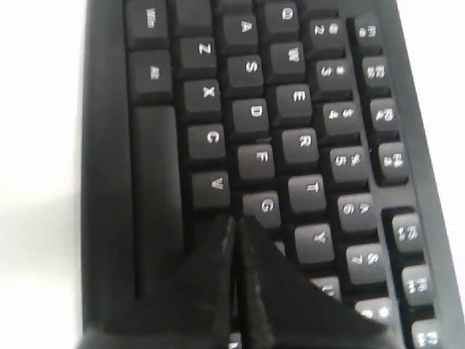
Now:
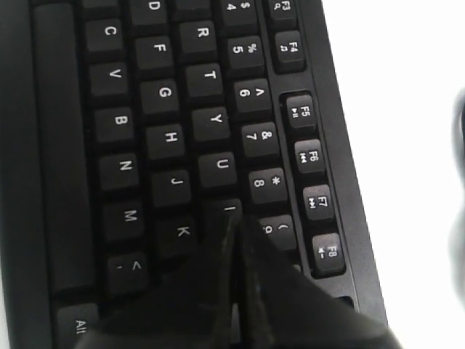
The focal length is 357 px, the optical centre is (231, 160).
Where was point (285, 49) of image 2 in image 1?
[389, 161]
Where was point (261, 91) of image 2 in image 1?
[366, 207]
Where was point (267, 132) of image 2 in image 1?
[375, 252]
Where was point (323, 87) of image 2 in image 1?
[427, 202]
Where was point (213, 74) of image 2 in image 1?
[316, 186]
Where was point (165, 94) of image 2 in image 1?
[267, 206]
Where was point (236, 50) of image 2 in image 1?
[339, 161]
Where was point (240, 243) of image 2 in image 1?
on the gripper
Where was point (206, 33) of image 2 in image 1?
[308, 143]
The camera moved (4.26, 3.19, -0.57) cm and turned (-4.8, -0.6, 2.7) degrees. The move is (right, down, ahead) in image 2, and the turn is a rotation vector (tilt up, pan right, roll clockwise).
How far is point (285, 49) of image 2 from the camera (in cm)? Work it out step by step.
Same point in image 1: (389, 161)
Lens distortion: small
Without the rotation = (389, 161) rotated by (4.8, 0.6, -2.7) degrees = (393, 123)
Disparity in x = 393 − 285 = 108 px
Pixels from centre = 393 − 231 = 162 px
Depth = (focal length × move right − pixels from centre × move ahead) / disparity = (357 × 4.26 − 162 × (-0.57)) / 108 = (1520.82 − (-92.34)) / 108 = 1613.16 / 108 = 14.9 cm
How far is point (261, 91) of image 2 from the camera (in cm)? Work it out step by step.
Same point in image 1: (366, 207)
Lens distortion: small
Without the rotation = (366, 207) rotated by (4.8, 0.6, -2.7) degrees = (371, 171)
Disparity in x = 371 − 261 = 110 px
Pixels from centre = 371 − 231 = 140 px
Depth = (focal length × move right − pixels from centre × move ahead) / disparity = (357 × 4.26 − 140 × (-0.57)) / 110 = (1520.82 − (-79.8)) / 110 = 1600.62 / 110 = 14.6 cm
